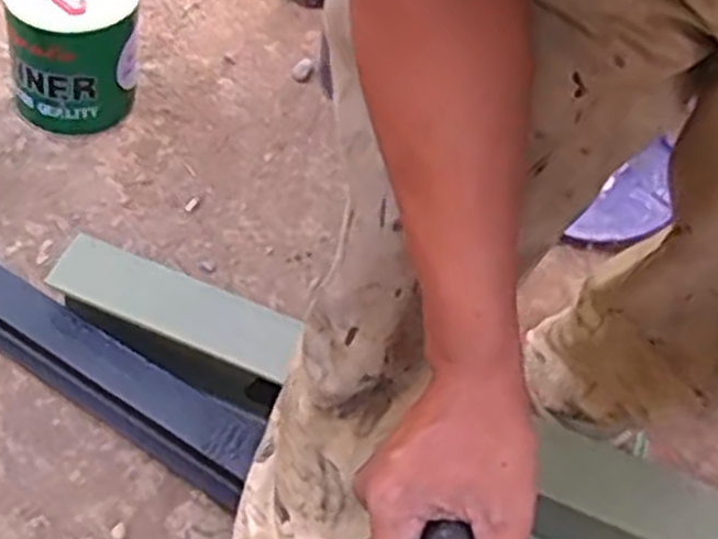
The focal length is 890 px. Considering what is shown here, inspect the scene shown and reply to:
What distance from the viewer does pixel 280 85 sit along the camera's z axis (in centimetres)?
140.2

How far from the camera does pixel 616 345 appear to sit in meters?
0.811

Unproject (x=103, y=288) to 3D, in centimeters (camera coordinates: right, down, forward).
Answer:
(-26.7, 2.0, 89.8)

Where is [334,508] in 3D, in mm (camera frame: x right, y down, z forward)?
(-22, 177, 687)

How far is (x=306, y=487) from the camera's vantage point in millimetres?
686

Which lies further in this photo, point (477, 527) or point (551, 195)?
point (551, 195)

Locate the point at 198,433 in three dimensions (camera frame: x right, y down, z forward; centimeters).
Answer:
(-16.2, 16.2, 88.4)

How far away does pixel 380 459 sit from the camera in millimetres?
471

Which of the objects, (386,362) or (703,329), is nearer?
(386,362)

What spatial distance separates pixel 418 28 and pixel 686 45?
18.0 centimetres

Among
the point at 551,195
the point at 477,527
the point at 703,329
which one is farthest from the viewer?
the point at 703,329

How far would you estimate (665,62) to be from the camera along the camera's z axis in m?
0.518

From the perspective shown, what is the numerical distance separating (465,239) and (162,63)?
3.412 ft

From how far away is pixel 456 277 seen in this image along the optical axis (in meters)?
0.469

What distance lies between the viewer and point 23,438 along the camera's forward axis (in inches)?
38.03

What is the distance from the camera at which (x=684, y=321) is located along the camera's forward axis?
71.5 cm

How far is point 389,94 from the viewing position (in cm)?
43.7

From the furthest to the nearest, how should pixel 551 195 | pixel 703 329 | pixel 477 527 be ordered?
pixel 703 329 > pixel 551 195 > pixel 477 527

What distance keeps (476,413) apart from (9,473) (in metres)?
0.666

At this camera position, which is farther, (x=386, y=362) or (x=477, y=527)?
(x=386, y=362)

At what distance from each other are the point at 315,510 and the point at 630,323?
294mm

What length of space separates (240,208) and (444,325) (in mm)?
785

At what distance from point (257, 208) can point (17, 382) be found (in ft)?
1.350
